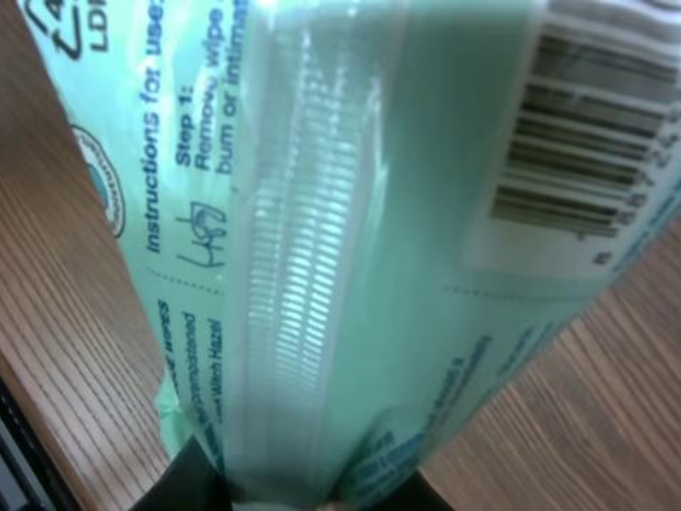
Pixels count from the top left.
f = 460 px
Could you work out the distance between pixel x=423, y=396 and pixel x=138, y=443? Report lengths in cm. Just the number.

29.9

depth check: pixel x=138, y=443 beyond pixel x=220, y=488? Write 1 for yes and 0 for no.

1

So how far away from us is pixel x=634, y=298 in this picture? Report lengths in cm. Just the number.

30.4

Depth estimate for pixel x=423, y=396, please. Report lengths in cm. Just the number.

6.5

Kindly provide the distance between pixel x=634, y=298 and pixel x=10, y=264. Report lengths in cm. Just the number.

42.3

Please tell me the depth of pixel x=623, y=457 as seen from the camera. Report lengths in cm. Just the number.

29.7

For this image, determine the depth of pixel x=29, y=67. Report lengths in cm. Just the number.

32.4

